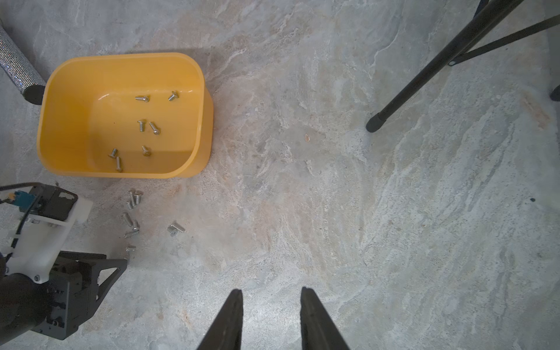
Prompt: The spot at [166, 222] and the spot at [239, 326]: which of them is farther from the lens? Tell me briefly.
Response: The spot at [166, 222] is further away.

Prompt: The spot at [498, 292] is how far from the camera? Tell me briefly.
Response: Maybe 10.2in.

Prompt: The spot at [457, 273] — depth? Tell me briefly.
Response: Roughly 10.4in from the viewpoint.

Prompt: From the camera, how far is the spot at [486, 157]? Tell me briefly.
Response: 10.9in.

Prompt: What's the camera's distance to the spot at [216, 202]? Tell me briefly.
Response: Looks like 12.2in.

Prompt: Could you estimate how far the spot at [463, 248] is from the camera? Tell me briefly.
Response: The depth is 10.5in.

